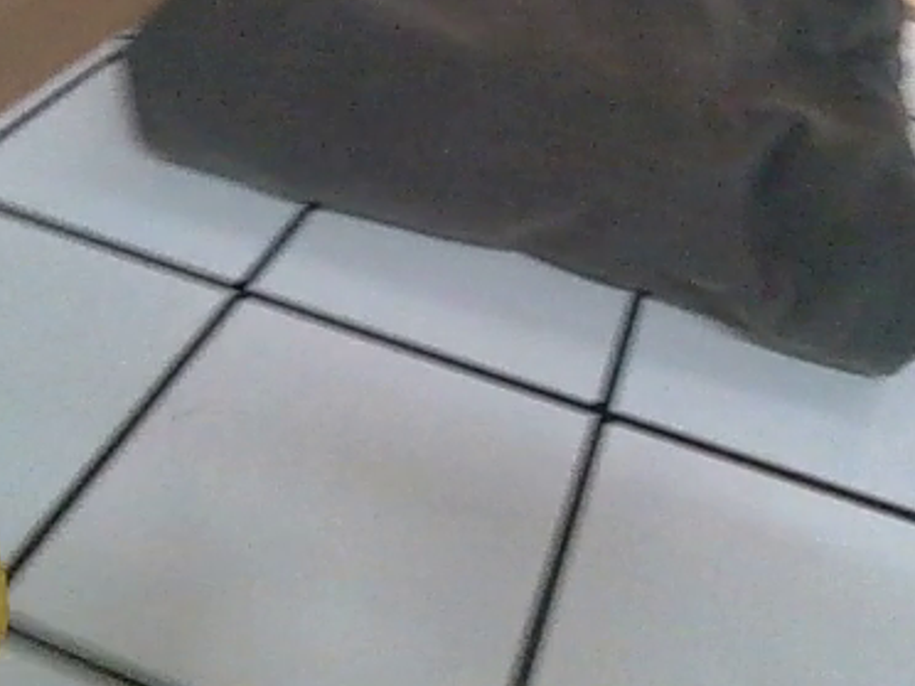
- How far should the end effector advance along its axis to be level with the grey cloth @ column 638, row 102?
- Approx. 0.180 m
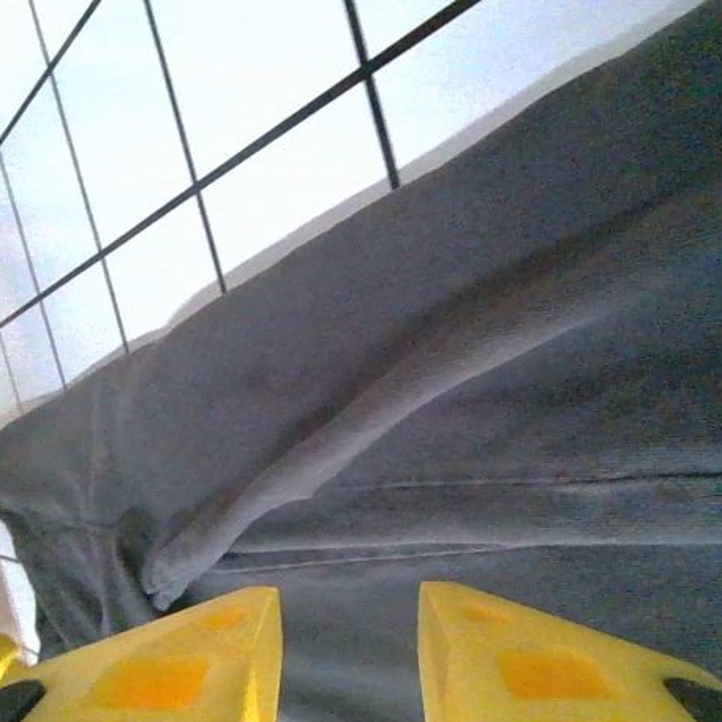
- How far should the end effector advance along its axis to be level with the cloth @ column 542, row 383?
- Approx. 0.083 m
